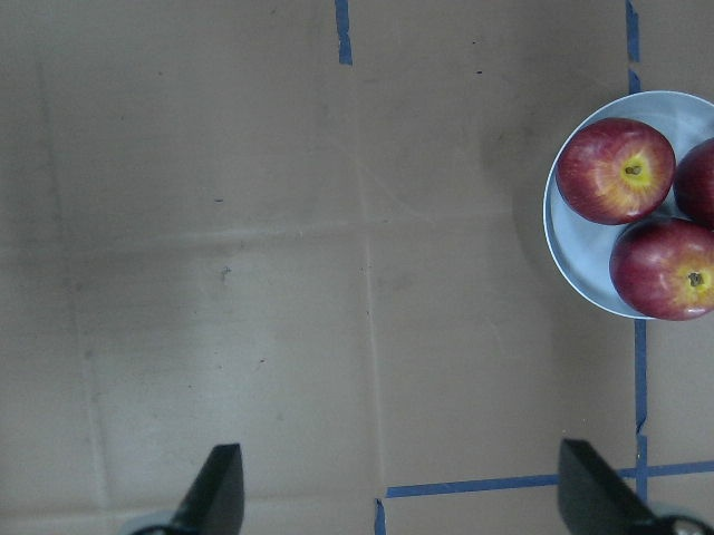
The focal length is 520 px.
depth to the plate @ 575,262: 42 cm
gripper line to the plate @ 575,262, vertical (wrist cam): 4 cm up
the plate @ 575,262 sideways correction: 16 cm right
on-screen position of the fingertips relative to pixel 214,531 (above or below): above
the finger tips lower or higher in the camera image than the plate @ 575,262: lower
